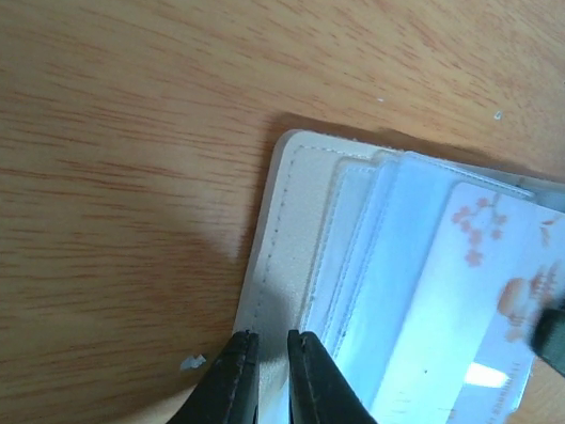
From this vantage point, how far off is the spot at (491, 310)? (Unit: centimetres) Looks like 12.8 cm.
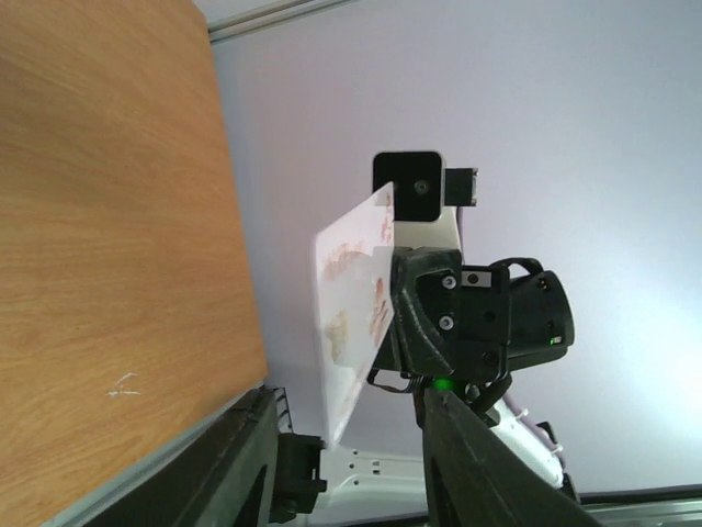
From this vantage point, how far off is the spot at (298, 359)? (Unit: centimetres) Looks like 82.3 cm.
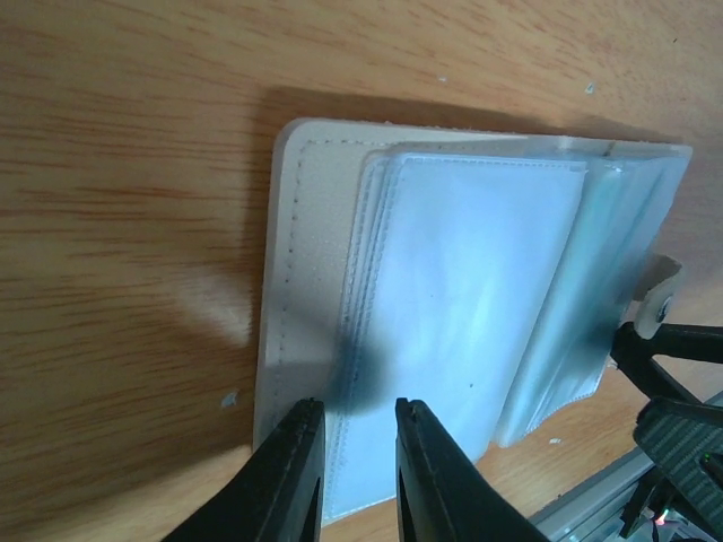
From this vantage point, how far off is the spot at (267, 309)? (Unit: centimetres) Looks like 7.9 cm.
